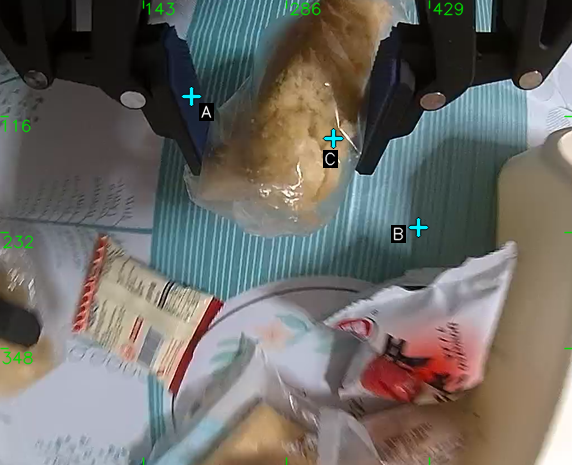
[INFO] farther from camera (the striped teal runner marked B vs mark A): the striped teal runner marked B
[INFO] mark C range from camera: 3.9 inches
